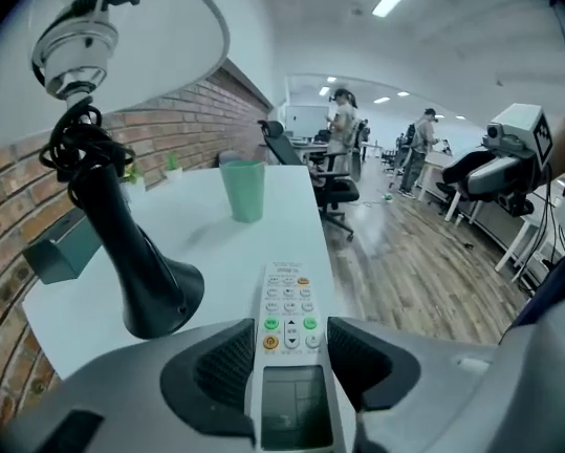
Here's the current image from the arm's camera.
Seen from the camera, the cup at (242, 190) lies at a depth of 23.7 cm.
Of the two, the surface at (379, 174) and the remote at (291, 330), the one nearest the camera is the remote at (291, 330).
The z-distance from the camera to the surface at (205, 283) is 15.9 cm.
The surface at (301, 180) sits 47.8 cm from the camera.
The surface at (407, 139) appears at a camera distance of 270.7 cm.
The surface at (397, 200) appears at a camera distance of 244.7 cm.
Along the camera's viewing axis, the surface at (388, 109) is 335.8 cm out.
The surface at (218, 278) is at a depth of 16.5 cm.
